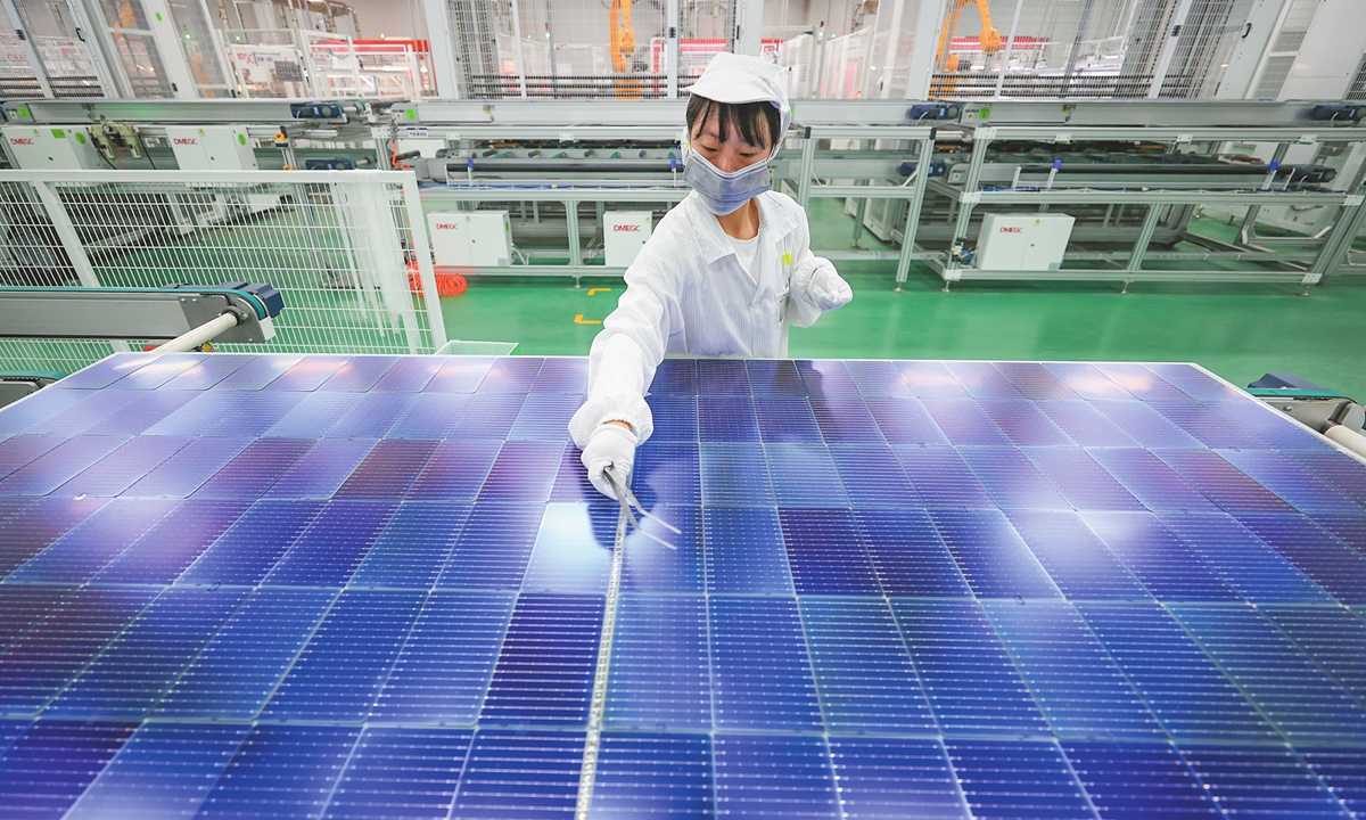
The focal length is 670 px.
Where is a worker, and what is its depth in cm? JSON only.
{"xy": [709, 267], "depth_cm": 145.8}
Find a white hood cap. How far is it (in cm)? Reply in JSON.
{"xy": [746, 83], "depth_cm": 125.5}
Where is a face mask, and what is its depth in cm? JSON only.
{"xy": [724, 183], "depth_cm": 133.0}
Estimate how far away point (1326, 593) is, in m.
1.002
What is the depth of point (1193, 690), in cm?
87.1
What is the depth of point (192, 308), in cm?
175.9
